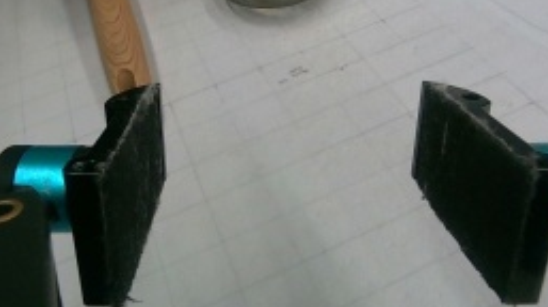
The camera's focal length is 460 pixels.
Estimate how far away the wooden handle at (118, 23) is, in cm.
24.1
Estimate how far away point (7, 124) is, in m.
0.232
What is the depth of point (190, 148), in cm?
20.4
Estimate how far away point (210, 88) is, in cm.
22.7
